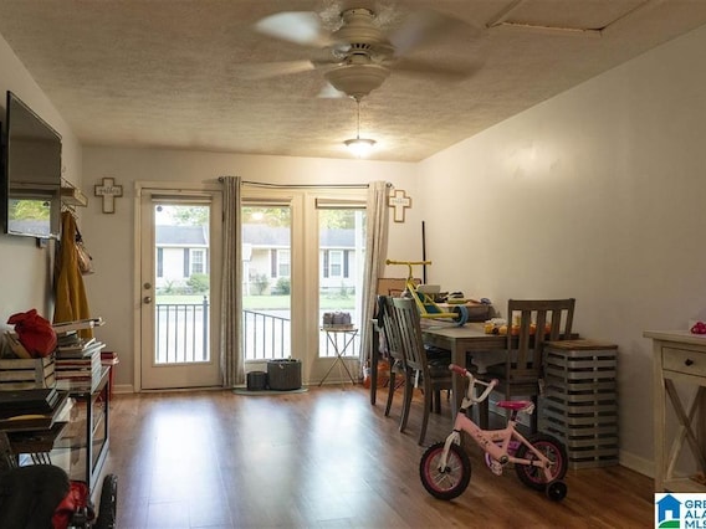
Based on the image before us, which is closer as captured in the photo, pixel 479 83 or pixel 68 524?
pixel 68 524

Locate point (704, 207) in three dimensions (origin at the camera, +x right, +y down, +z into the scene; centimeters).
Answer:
(175, -28, 293)

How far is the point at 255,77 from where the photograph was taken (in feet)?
11.7

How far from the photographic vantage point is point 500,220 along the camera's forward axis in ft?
15.5

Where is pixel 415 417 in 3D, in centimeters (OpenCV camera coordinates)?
(49, 121, 460)

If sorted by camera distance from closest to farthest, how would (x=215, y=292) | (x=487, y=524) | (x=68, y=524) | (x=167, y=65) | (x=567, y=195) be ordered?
(x=68, y=524) < (x=487, y=524) < (x=167, y=65) < (x=567, y=195) < (x=215, y=292)

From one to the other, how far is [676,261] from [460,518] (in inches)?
68.1

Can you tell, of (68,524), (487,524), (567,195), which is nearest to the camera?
(68,524)

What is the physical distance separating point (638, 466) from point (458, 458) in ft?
3.85

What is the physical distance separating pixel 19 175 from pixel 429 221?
4.07 metres

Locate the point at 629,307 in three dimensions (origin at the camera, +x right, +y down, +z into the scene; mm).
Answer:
(1599, 248, 3392)

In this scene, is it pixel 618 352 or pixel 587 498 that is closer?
pixel 587 498

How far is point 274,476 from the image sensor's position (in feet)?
10.6

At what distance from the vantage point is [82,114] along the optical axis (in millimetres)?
4429

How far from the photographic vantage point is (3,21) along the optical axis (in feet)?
9.06

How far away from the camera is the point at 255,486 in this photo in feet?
10.1

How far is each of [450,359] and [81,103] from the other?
318cm

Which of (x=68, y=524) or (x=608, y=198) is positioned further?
(x=608, y=198)

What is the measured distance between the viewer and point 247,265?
5890mm

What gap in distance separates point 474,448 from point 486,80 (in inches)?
91.9

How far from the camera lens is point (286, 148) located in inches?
220

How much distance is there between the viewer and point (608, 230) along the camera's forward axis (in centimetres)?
355

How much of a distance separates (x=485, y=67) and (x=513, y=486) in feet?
7.68
